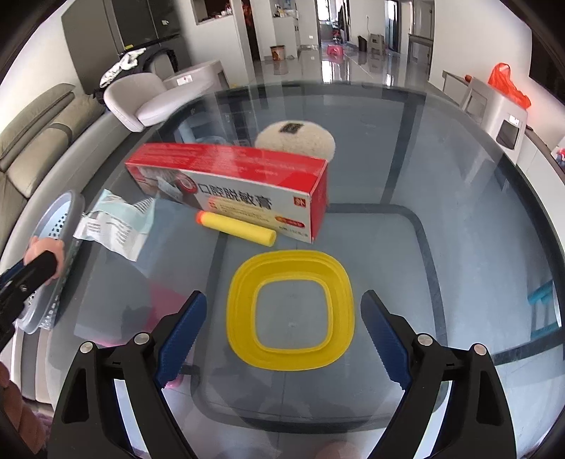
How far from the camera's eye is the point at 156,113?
524 millimetres

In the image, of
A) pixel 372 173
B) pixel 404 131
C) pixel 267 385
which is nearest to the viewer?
pixel 267 385

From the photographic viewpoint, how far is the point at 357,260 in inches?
5.94

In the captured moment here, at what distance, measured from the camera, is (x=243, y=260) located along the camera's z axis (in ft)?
0.525

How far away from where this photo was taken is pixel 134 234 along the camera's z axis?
0.166 meters

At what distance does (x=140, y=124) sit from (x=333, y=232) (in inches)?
29.61

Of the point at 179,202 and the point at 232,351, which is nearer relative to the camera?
the point at 232,351

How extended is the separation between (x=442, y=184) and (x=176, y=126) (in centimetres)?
46.6

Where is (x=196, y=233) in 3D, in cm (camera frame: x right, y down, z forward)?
(-7.6, -0.7, 18.0)

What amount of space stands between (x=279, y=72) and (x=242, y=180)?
10.125ft

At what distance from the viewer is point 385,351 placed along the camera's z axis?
0.075 m

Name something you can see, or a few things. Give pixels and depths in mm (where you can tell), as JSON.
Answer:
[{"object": "long red toothpaste box", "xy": [230, 184], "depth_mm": 135}, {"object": "yellow foam dart", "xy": [237, 230], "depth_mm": 161}, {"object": "yellow square ring", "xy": [290, 307]}]

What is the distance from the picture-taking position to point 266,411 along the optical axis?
10.2 cm

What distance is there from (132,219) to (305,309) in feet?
0.560

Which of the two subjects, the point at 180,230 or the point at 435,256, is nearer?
the point at 435,256

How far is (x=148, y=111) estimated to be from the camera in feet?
1.746

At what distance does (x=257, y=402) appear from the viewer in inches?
4.18

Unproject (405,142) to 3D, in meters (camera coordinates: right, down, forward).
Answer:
(0.170, -0.138, 0.244)
